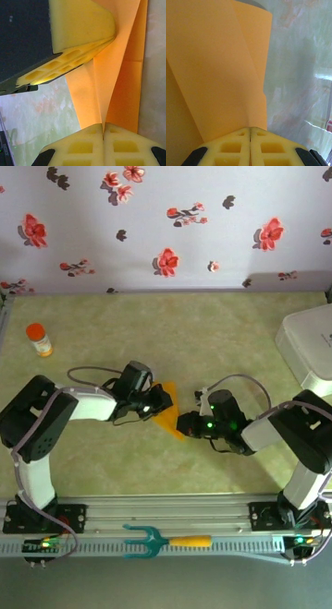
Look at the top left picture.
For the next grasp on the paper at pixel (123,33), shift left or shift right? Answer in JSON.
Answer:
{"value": "right"}
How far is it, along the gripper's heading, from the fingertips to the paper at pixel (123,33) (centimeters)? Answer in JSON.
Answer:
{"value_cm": 2.2}
